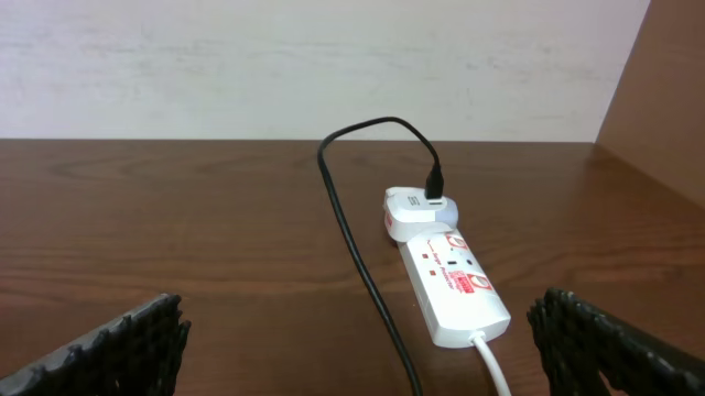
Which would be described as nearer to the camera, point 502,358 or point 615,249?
point 502,358

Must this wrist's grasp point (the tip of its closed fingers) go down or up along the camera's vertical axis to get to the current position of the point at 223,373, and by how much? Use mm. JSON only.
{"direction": "down", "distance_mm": 92}

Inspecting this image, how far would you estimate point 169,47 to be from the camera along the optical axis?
51.9 cm

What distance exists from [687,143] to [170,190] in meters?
0.715

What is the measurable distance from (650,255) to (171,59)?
2.190ft

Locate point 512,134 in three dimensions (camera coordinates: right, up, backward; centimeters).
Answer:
(29.9, 11.2, -65.2)

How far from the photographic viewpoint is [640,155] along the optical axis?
0.573m

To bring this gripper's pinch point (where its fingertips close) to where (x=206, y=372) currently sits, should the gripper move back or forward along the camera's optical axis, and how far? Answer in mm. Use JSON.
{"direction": "forward", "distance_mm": 159}

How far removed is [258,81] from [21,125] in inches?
14.91

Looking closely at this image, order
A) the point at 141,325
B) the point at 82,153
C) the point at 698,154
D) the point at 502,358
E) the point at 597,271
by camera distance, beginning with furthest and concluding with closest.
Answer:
the point at 82,153 → the point at 698,154 → the point at 597,271 → the point at 502,358 → the point at 141,325

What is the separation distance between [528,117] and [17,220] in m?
0.751

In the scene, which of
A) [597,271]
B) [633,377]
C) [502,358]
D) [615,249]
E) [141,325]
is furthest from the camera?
[615,249]

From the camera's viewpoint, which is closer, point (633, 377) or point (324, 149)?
point (633, 377)

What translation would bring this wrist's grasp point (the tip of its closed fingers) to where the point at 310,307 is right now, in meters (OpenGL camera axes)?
(-0.033, -0.061, -0.213)

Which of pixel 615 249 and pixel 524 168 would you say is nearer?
pixel 615 249

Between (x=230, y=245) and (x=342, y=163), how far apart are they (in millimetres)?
232

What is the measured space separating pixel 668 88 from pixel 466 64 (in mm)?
295

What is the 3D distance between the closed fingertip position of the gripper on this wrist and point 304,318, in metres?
0.217

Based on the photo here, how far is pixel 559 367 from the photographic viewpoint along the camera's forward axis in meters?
0.077

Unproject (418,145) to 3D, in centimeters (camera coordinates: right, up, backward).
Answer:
(11.9, 8.7, -61.8)

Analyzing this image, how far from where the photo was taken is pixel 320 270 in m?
0.348

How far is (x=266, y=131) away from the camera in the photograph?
0.602 metres

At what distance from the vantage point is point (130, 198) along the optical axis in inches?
17.50

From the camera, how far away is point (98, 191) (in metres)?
0.455

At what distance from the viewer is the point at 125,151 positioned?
22.01 inches

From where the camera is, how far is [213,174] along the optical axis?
0.506m

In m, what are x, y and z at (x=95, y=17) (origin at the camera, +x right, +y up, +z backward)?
(-0.351, 0.248, -0.490)
